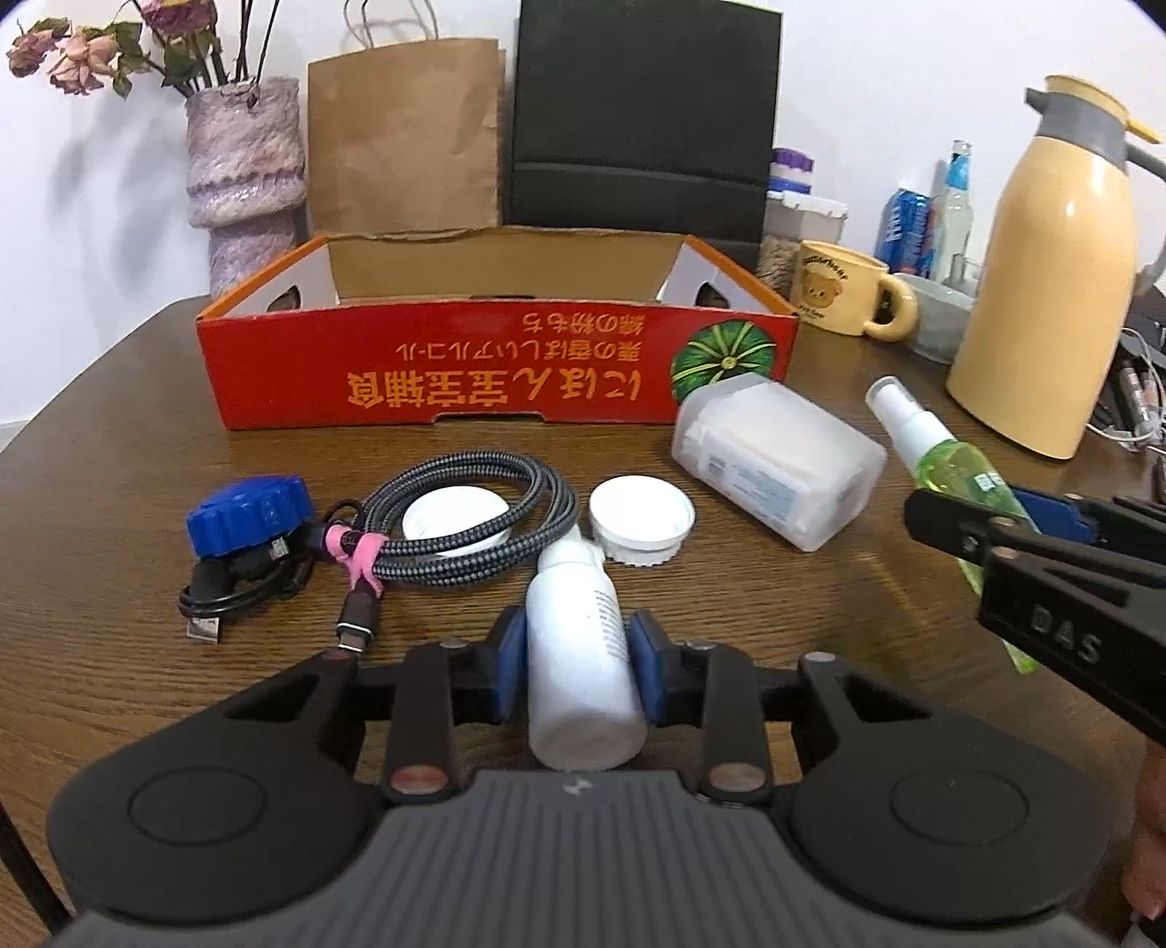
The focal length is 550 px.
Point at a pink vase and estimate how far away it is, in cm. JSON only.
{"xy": [245, 176], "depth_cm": 38.4}
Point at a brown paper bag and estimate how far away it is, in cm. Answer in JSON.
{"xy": [402, 123], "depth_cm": 43.5}
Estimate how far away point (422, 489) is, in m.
0.231
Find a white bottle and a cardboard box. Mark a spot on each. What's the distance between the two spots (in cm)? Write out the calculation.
White bottle: at (584, 709), depth ≈ 11.2 cm
Cardboard box: at (500, 321), depth ≈ 25.3 cm
Difference across the image ≈ 13.4 cm
Depth difference = 25.3 - 11.2 = 14.1 cm
Total distance = √(difference across the image² + depth difference²) = √(13.4² + 14.1²) = 19.5 cm
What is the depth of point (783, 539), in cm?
22.9
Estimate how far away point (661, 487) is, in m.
0.227
